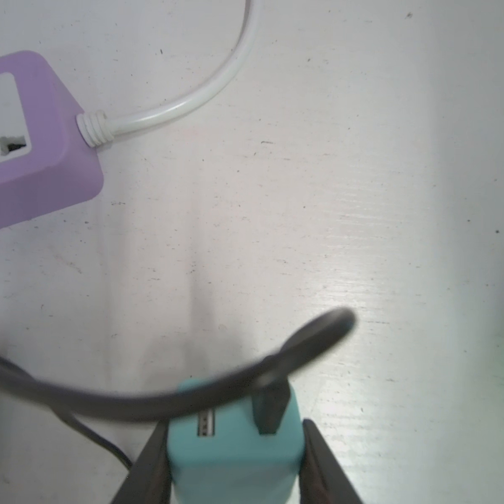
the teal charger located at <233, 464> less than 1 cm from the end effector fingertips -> no
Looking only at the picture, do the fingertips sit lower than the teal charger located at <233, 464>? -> no
